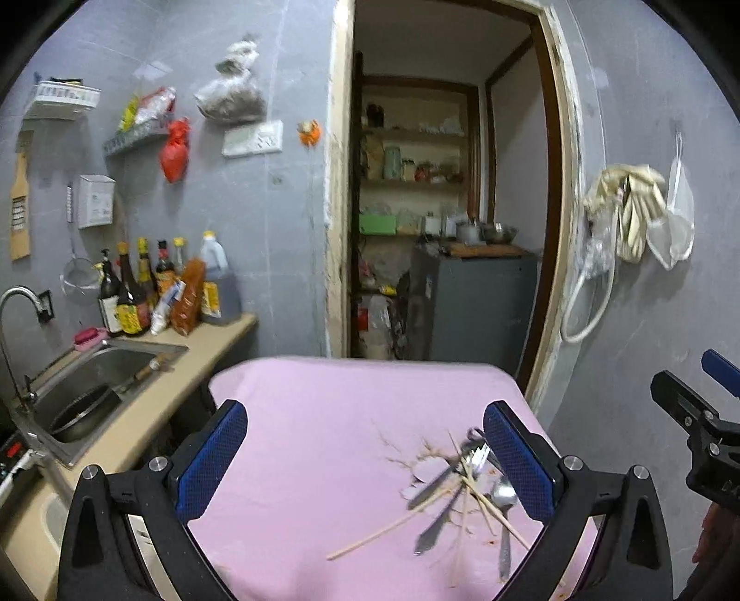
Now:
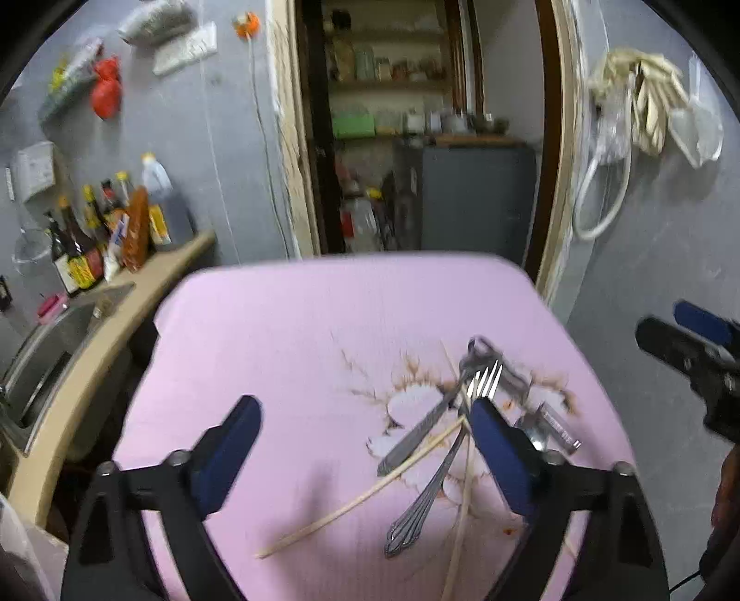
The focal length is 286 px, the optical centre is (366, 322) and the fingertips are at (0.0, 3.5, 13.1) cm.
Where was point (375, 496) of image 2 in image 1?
[407, 521]
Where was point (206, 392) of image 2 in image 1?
[281, 454]
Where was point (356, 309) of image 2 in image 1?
[389, 405]
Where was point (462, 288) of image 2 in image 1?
[465, 393]
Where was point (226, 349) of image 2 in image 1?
[293, 424]
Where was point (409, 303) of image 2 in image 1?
[427, 403]
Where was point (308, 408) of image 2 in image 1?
[359, 469]
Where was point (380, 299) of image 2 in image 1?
[406, 399]
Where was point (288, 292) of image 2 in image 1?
[339, 387]
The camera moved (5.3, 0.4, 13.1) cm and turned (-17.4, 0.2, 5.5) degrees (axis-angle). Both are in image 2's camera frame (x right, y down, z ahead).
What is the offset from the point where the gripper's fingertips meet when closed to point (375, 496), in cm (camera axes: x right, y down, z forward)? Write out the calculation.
Same point in image 1: (407, 521)
Lens distortion: too large to triangulate
Depth ≈ 17.1 cm
Right of the camera ≈ 0.6 cm
Down from the camera ≈ 12.1 cm
Offset = (right, down, depth) - fingertips = (0.6, 12.1, 17.1) - (0.0, 3.5, 13.1) = (0.6, 8.6, 4.0) cm
Between the fingers? no
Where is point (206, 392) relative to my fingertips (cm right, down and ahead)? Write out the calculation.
Same point in image 1: (281, 454)
Lens distortion: too large to triangulate
Depth ≈ 24.0 cm
Right of the camera ≈ -15.5 cm
Down from the camera ≈ 6.8 cm
Offset = (right, down, depth) - fingertips = (-15.5, 6.8, 24.0) - (0.0, 3.5, 13.1) = (-15.5, 3.3, 10.9) cm
Between the fingers? no
